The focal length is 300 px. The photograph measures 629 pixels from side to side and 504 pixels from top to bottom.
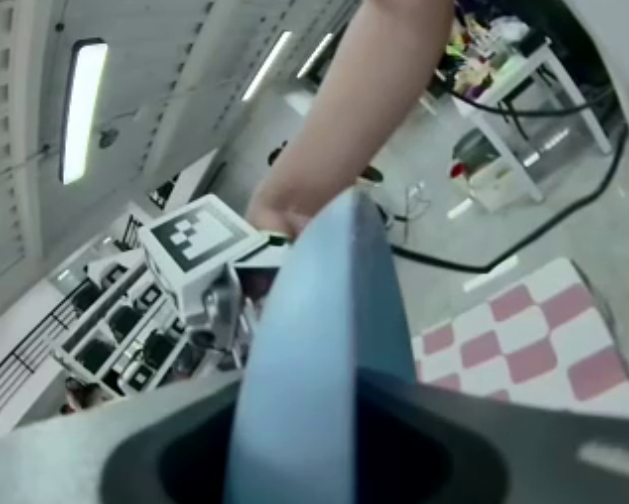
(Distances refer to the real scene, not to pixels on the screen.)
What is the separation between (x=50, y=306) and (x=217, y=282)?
248.96 inches

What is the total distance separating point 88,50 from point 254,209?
1.778 metres

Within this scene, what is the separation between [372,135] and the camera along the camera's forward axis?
246 millimetres

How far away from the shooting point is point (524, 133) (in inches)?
83.05

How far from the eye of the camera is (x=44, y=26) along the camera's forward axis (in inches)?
36.21

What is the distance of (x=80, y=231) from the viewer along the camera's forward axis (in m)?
2.811

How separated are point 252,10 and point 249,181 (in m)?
2.674

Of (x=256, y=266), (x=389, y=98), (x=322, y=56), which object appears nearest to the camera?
(x=256, y=266)

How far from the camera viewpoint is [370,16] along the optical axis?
0.208 meters

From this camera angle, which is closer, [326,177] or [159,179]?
[326,177]

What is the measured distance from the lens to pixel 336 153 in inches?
9.69

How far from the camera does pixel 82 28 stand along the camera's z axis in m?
1.304

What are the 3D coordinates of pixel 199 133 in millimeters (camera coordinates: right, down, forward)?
(-1742, -1792, 4129)

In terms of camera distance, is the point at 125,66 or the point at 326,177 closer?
the point at 326,177

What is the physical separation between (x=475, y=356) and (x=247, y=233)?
0.540 m

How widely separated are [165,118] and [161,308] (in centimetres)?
221.7

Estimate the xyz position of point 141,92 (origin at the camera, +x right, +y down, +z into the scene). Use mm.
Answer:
(-1672, -1546, 2389)

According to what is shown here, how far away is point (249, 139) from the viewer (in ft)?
15.640

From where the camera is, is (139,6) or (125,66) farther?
(125,66)

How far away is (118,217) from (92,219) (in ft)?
1.137

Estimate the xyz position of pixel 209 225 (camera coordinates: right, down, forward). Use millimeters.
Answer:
(-73, -18, 199)

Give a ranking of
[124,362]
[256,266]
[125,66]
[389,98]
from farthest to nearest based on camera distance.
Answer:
1. [124,362]
2. [125,66]
3. [389,98]
4. [256,266]

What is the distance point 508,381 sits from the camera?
452 mm
